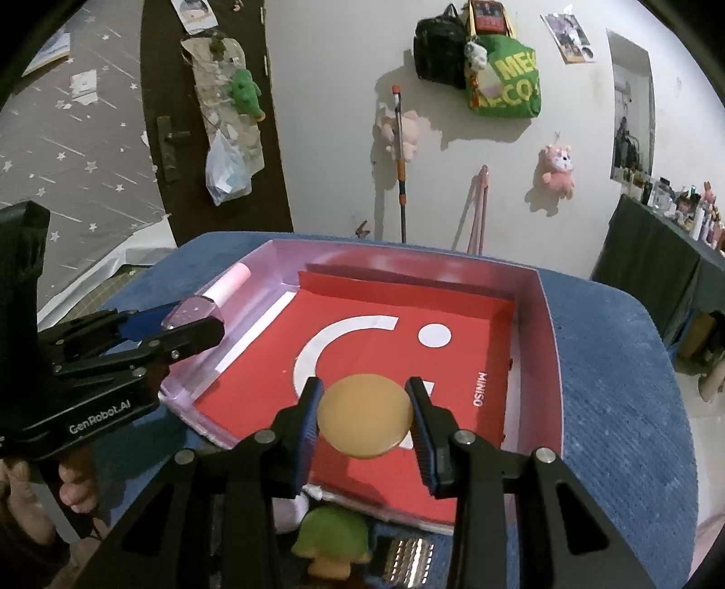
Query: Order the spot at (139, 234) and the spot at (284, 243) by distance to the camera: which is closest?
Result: spot at (284, 243)
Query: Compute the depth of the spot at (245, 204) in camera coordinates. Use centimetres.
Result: 115.2
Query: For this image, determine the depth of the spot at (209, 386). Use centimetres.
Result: 23.9
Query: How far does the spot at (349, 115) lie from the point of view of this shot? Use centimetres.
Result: 110.2
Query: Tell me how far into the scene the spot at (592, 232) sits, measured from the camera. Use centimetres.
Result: 104.3
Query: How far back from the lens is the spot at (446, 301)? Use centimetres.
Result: 28.7
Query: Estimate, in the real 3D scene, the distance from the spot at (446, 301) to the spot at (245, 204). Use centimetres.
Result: 119.2
